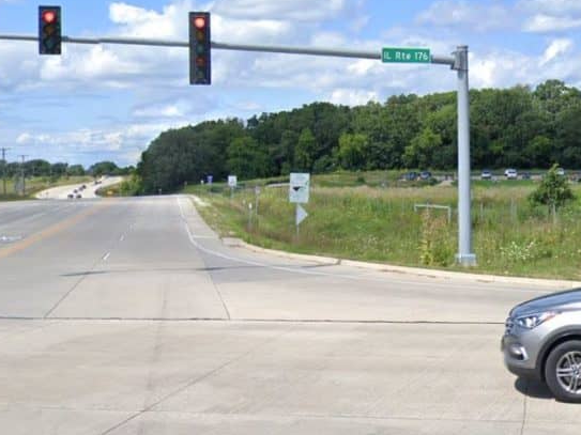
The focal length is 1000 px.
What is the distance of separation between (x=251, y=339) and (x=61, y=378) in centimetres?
374

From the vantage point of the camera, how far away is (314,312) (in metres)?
18.1

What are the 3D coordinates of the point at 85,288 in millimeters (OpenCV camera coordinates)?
(-4704, 1620, 23271)

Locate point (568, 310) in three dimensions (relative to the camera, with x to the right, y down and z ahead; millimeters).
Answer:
(2742, 918, 9802)

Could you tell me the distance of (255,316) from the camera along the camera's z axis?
17.7m

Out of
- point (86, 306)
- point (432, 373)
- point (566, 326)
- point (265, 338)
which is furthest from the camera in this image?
point (86, 306)

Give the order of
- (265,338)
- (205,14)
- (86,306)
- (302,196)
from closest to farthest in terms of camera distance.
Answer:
(265,338) → (86,306) → (205,14) → (302,196)

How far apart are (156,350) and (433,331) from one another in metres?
4.24

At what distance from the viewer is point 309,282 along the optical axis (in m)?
23.6

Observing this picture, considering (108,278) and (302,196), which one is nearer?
(108,278)

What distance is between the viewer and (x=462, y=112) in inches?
1032

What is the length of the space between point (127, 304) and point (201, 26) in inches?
311

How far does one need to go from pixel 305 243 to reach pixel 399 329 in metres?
20.8

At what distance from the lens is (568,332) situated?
976cm

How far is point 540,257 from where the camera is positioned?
26.3 m

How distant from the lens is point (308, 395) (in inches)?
412

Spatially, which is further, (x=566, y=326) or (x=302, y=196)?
(x=302, y=196)

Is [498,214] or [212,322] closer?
[212,322]

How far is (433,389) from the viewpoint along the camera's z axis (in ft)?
34.9

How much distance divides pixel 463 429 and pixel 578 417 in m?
1.19

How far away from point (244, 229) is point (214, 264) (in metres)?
15.9

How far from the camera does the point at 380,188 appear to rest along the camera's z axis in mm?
73968

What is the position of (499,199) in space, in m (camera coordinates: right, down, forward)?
(10.72, -0.93, 51.22)
